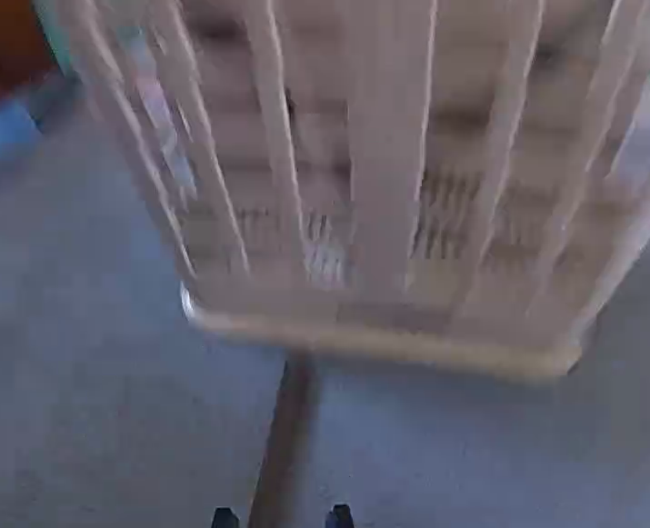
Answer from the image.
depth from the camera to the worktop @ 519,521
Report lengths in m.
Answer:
It's 0.140 m away.
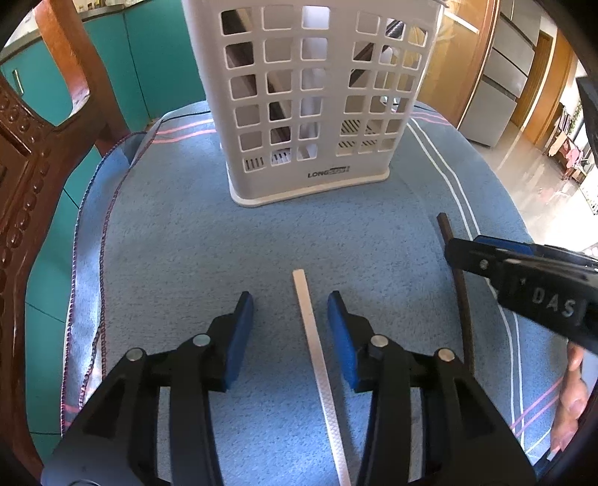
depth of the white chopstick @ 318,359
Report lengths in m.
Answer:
It's 0.106 m away.
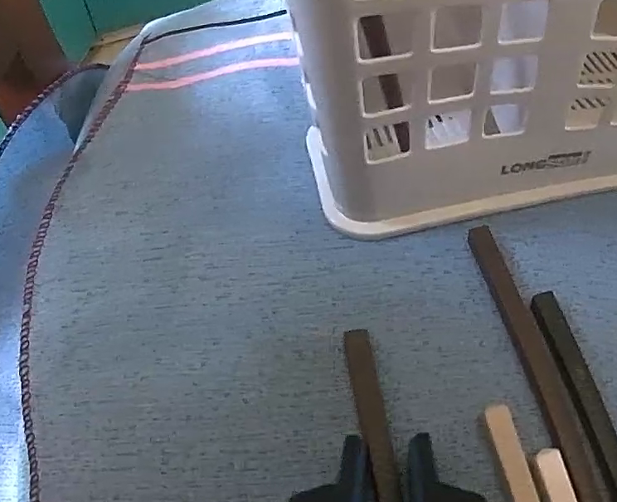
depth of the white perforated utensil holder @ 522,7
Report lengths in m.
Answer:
It's 0.102 m away.
